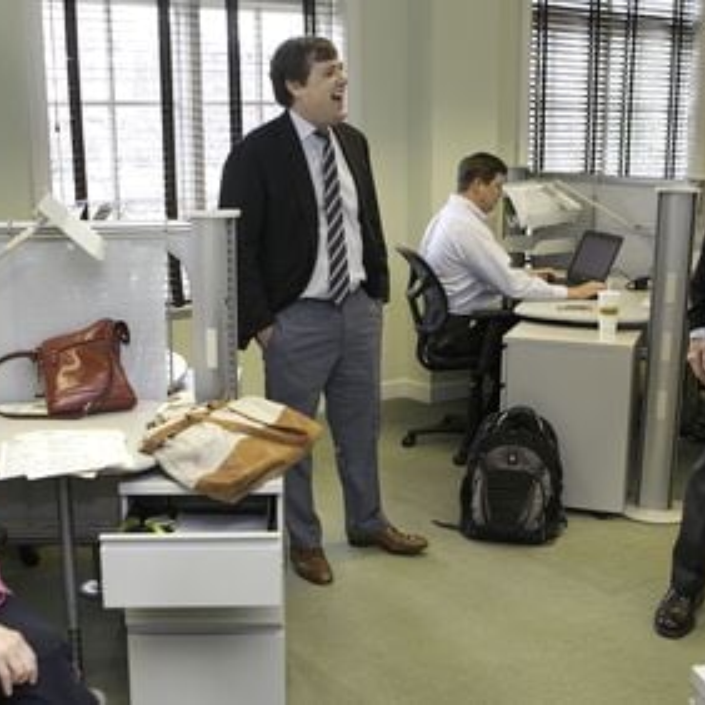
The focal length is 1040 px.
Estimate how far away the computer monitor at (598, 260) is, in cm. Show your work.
Opposite edges: (601, 231), (578, 284)
Real span ≈ 25.2 cm
Span in pixels = √((601 - 578)² + (284 - 231)²) = 58 px
Distance from the camera = focal length × real span / span in pixels = 1040 × 25.2 / 58 = 451.9 cm
